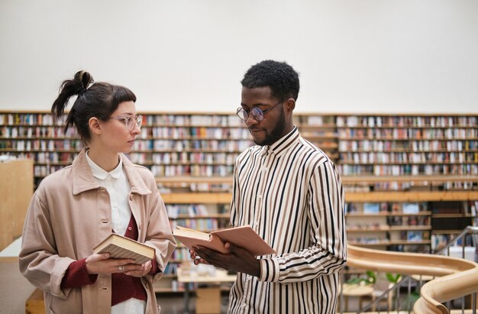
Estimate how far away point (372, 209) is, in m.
8.883
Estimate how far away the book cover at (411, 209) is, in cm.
887.5
